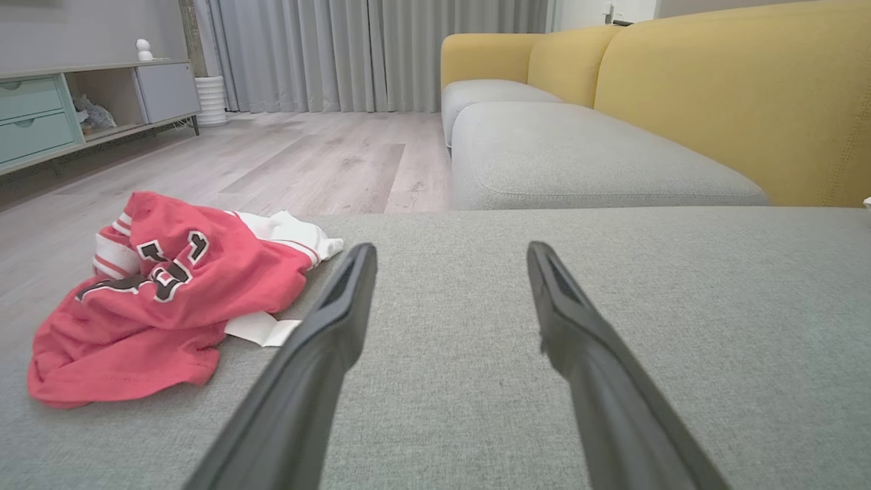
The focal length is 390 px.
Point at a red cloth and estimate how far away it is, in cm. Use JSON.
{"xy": [125, 339], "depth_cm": 23.2}
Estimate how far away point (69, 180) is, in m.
1.773
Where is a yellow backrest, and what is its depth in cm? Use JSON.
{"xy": [797, 90], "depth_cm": 70.6}
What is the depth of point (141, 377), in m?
0.220
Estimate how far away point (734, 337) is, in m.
0.258
